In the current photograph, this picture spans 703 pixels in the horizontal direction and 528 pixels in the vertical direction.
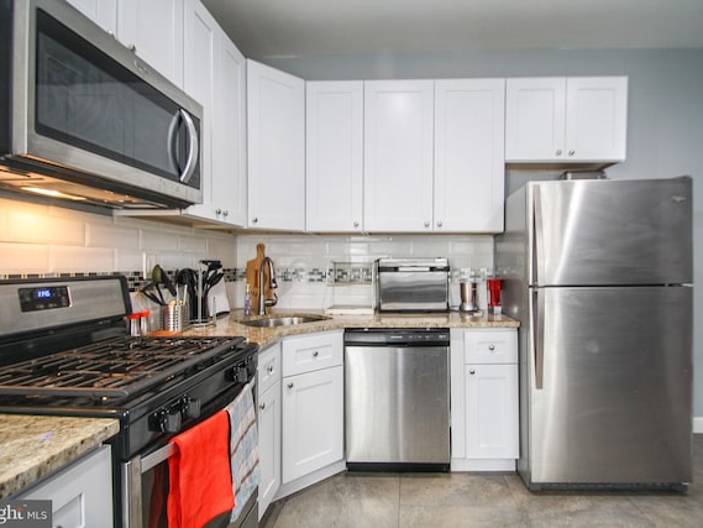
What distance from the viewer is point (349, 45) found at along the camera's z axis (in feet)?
9.03

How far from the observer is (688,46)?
2.74 m

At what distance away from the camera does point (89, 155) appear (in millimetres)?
999

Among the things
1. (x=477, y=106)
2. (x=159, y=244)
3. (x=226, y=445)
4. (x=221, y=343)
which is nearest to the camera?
(x=226, y=445)

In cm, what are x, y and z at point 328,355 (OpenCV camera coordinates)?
(-13, 52, 215)

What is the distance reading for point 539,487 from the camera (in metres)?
2.07

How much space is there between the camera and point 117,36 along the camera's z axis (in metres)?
1.25

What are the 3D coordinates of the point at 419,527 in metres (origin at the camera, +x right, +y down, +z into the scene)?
(0.32, 1.25, 1.80)

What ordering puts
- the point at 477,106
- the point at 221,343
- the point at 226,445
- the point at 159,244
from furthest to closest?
the point at 477,106
the point at 159,244
the point at 221,343
the point at 226,445

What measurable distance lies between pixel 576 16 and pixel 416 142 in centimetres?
127

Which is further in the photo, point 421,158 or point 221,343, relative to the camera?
point 421,158

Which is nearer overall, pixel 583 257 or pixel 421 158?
pixel 583 257

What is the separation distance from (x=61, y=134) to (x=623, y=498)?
9.40 feet

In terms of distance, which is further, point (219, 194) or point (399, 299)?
point (399, 299)

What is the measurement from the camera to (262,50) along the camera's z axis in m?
2.82

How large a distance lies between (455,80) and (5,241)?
244 centimetres

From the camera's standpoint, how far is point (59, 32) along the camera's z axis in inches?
36.3

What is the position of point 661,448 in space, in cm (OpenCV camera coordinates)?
(168, 100, 201)

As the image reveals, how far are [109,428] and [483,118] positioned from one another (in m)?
2.52

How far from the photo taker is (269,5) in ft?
7.58

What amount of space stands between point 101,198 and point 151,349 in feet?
1.84

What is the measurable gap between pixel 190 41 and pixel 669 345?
2824 mm

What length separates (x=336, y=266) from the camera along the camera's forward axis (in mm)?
2868
